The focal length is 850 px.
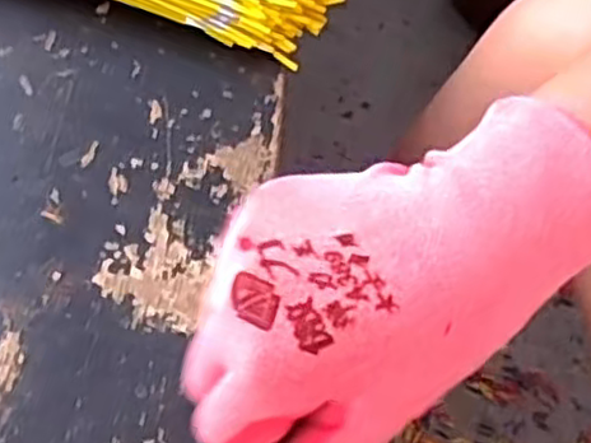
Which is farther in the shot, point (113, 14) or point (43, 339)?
point (113, 14)

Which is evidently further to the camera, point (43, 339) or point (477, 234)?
point (43, 339)

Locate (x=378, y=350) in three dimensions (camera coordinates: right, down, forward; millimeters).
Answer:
(22, 35, 235)

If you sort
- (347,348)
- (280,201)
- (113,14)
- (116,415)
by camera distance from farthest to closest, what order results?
(113,14), (116,415), (280,201), (347,348)

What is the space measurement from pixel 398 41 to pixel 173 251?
3.012 feet

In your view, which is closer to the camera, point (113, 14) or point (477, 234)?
point (477, 234)

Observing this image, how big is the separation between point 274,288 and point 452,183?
0.201 ft

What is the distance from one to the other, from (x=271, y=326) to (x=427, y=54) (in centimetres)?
101.0

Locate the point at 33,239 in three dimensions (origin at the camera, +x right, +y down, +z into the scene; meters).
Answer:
(-0.108, 0.008, 0.342)

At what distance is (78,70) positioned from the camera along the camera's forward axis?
39.1 cm

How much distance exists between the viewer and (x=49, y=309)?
0.326 meters

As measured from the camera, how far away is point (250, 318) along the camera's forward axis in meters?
0.237

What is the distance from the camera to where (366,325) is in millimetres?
234

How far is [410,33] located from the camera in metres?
1.208

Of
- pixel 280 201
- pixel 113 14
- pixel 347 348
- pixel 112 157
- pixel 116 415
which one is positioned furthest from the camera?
pixel 113 14

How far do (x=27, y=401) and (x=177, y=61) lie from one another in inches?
6.88

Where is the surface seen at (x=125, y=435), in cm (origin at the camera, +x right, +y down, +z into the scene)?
(-6.1, 7.7, 30.2)

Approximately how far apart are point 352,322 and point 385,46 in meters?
1.001

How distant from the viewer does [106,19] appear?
0.409m

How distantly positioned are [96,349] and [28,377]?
0.088ft

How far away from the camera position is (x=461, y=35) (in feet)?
4.011

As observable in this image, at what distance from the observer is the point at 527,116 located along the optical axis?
25.7cm

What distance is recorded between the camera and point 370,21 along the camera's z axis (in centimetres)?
120.5
